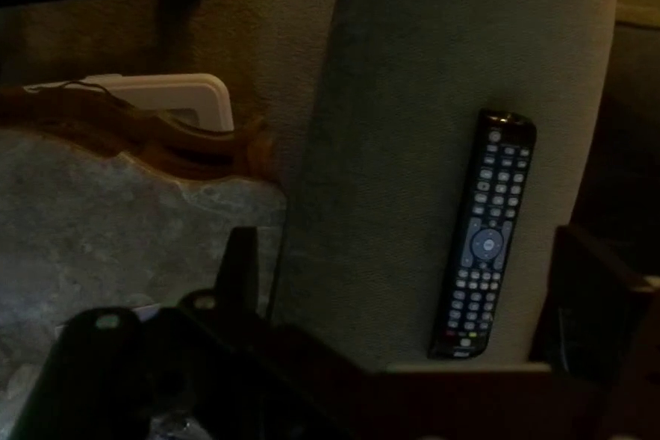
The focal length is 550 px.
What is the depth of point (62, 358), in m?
0.09
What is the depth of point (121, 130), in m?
0.68
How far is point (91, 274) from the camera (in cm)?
56.9
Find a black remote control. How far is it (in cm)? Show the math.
Location: (505, 134)
Opposite edges: (454, 231), (510, 243)
Apparent size = √((510 - 454)² + (243 - 231)²) = 57 px
Physical size ≈ 4.7 cm
Depth = focal length × physical size / apparent size = 550 × 4.7 / 57 = 45.4 cm
